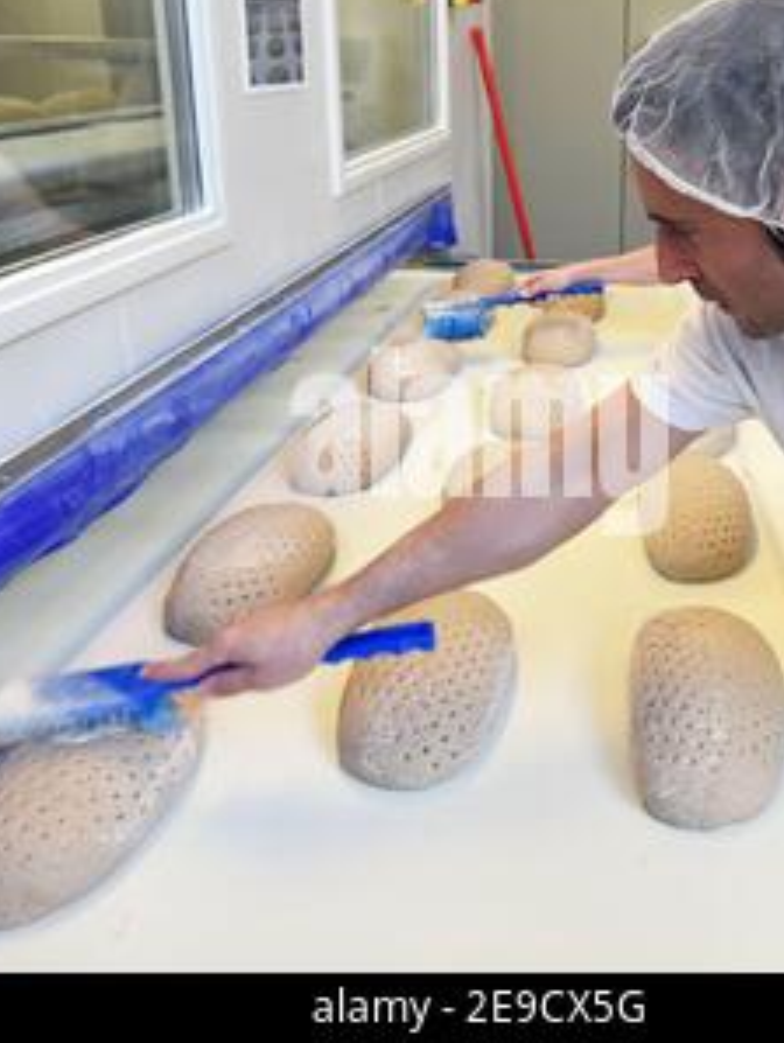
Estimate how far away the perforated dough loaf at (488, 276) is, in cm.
219.3
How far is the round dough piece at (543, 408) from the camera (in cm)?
150.9
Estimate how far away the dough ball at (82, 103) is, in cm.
139.7
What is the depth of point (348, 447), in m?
1.360
